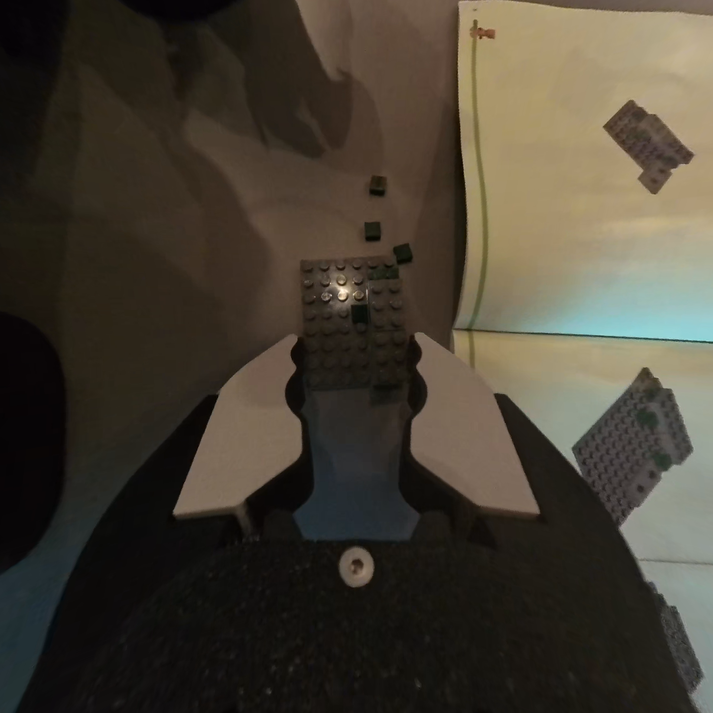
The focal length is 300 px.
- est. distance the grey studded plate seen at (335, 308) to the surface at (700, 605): 21 cm
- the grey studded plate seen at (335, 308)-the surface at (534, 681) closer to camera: the surface at (534, 681)
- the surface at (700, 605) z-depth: 13 cm
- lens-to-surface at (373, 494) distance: 14 cm
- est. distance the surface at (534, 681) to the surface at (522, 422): 5 cm
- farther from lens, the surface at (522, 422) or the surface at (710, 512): the surface at (710, 512)
